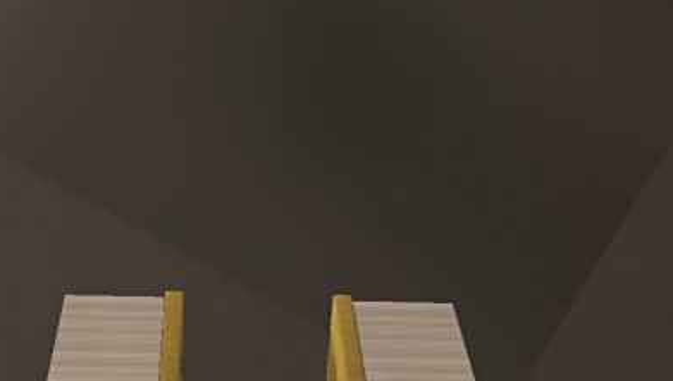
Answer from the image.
Depth estimate for point (632, 37), please. Reply in plain English.

Its depth is about 376 millimeters.

camera to point (508, 59) distance pls
Reply in plain English.

Around 378 millimeters.

Guess how far point (145, 57) is from the lens. Reply in plain English.

Maybe 378 millimeters.

